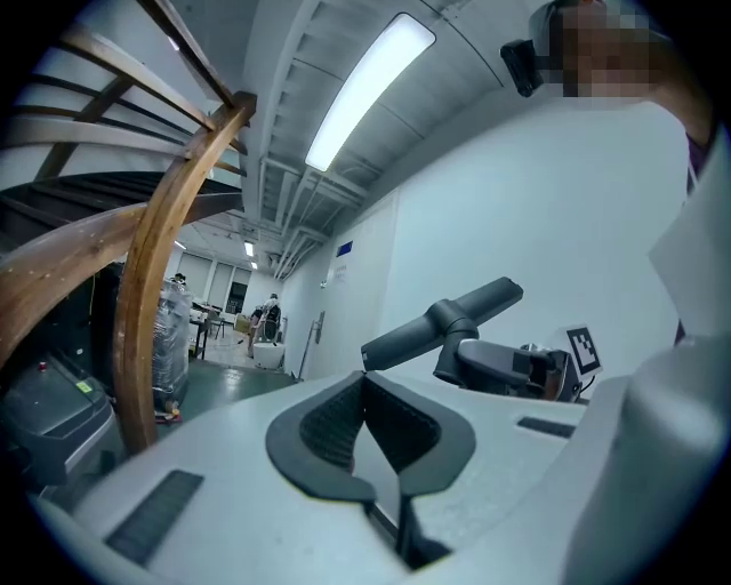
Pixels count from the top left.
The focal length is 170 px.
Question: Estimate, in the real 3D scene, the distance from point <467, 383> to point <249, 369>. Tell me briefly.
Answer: Looks like 10.4 feet.

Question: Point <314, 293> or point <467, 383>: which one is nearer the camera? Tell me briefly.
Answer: Point <467, 383>, it seems.

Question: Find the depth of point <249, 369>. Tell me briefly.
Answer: It's 7.7 feet away.

